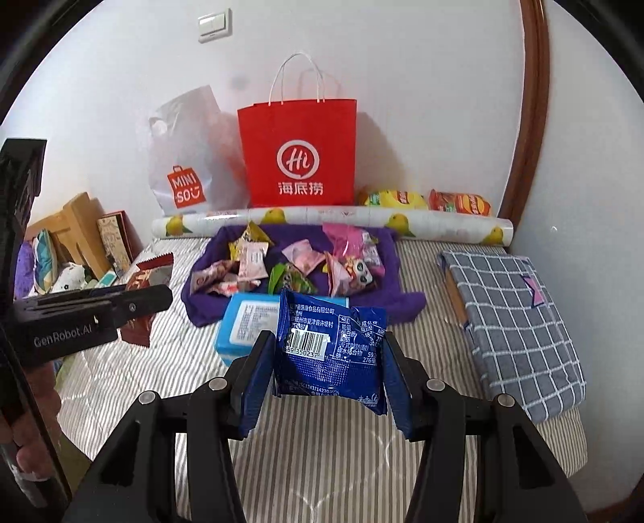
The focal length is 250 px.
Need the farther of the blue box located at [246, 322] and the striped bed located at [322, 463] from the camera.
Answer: blue box
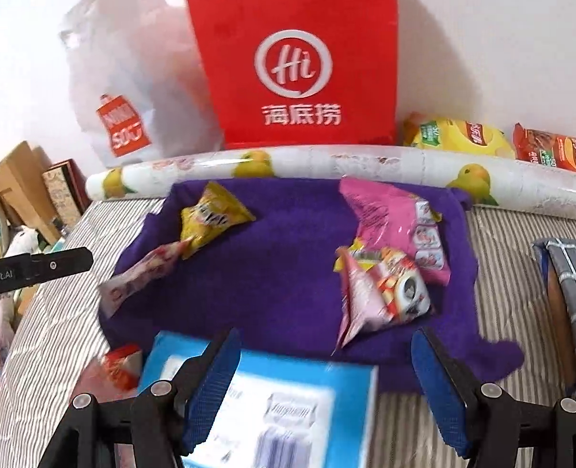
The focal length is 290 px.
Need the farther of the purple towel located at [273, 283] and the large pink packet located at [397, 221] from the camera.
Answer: purple towel
